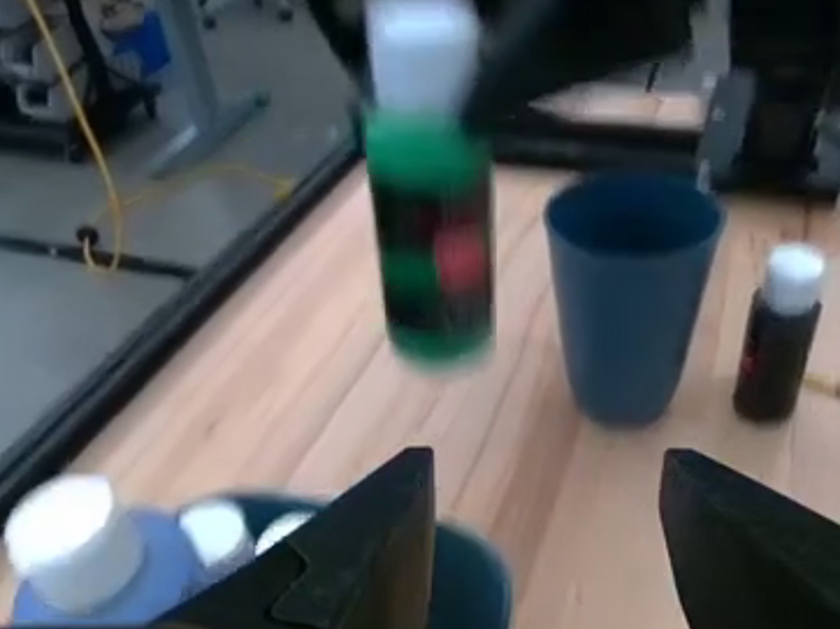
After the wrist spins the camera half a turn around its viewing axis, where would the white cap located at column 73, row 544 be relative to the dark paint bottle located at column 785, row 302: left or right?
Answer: Right
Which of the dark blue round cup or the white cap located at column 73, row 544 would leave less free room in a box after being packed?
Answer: The dark blue round cup
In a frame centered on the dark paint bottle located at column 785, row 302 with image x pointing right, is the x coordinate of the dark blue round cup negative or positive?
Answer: Negative
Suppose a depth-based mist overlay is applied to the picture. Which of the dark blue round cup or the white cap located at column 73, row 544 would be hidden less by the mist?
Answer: The white cap
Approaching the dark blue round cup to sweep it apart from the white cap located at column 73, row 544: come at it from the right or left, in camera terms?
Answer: Left
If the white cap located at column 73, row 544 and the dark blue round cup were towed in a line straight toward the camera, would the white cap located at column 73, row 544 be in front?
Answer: Yes
